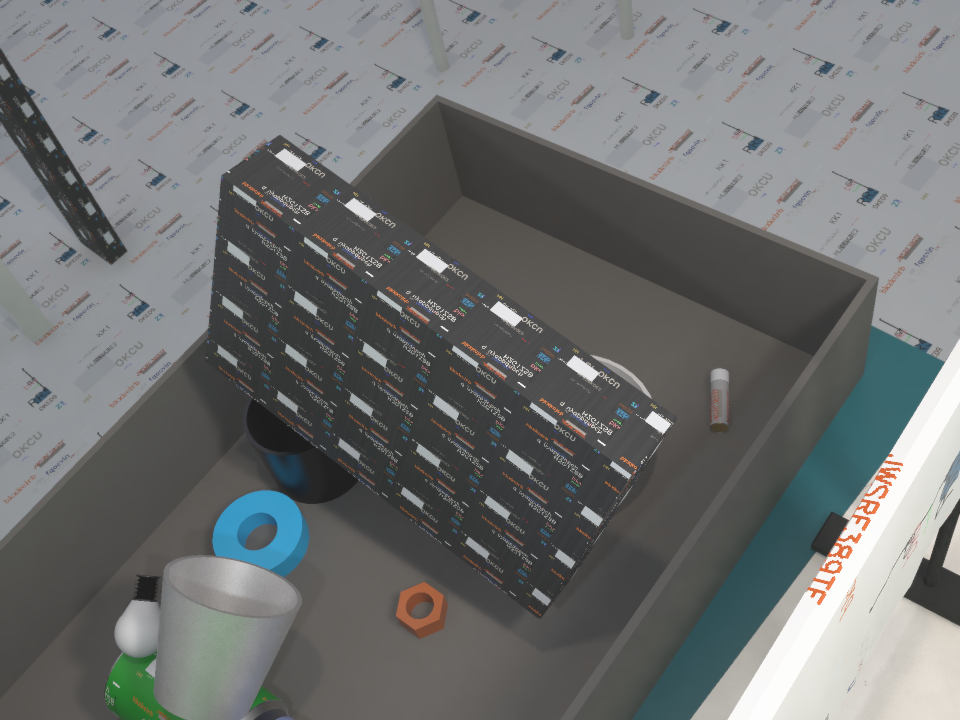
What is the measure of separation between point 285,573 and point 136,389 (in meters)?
1.30

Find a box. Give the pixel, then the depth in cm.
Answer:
(421, 375), 70.7 cm

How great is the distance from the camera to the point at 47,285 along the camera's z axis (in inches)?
90.76

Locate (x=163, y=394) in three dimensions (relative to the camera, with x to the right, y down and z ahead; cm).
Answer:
(-23.5, 2.6, 89.7)

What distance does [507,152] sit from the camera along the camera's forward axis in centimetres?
100.7

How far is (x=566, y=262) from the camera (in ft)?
3.42

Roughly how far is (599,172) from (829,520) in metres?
0.32

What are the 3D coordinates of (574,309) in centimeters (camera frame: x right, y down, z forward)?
(7.9, -4.2, 101.3)

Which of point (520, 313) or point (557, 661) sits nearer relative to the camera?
point (520, 313)

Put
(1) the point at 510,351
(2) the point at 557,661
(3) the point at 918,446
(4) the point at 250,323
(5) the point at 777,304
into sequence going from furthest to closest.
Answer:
(5) the point at 777,304 → (2) the point at 557,661 → (4) the point at 250,323 → (1) the point at 510,351 → (3) the point at 918,446

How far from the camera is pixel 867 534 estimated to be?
0.46 metres

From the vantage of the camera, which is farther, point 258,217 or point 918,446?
point 258,217

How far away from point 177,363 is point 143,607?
0.19 metres

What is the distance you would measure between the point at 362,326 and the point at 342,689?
29.2cm

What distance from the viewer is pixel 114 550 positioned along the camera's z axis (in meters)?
0.93

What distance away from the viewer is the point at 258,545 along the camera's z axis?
3.064 feet

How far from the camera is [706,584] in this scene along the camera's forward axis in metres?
0.82

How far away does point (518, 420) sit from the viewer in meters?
0.68
